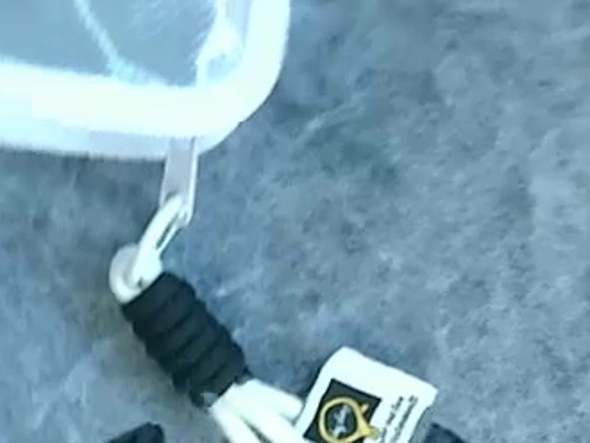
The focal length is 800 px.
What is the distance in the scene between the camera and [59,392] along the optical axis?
0.188 metres

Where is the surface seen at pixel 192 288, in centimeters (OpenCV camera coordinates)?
(-2.4, 1.6, 18.7)

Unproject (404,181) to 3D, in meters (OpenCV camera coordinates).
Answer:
(0.026, -0.010, 0.200)

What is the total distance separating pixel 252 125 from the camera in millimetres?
193

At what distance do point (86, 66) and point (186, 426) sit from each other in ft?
0.292

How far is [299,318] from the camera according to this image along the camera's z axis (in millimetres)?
198

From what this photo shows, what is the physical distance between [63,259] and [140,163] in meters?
0.029

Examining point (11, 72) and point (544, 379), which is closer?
point (11, 72)

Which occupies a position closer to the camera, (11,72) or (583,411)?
(11,72)

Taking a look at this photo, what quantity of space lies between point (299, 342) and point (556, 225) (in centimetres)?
7.0

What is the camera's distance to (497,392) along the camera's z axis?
0.208 metres

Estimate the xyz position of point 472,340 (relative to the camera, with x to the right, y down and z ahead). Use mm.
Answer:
(45, 30, 206)

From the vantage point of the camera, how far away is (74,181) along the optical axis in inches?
7.33

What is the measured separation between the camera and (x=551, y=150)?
8.12 inches

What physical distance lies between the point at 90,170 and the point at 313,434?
0.274 ft

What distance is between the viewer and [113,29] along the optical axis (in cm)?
18.6

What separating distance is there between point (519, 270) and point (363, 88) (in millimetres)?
60

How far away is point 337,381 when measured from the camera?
0.195 meters

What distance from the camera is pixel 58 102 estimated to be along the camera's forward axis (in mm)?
179

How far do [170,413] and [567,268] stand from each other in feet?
0.346
